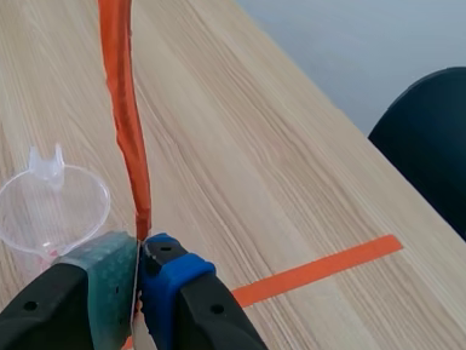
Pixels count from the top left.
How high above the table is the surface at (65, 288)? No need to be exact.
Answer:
12 inches.
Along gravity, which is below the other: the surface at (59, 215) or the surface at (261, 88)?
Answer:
The surface at (261, 88).
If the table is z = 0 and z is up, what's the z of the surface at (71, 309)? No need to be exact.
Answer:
12 inches.
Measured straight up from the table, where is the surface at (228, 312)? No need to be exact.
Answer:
12 inches.
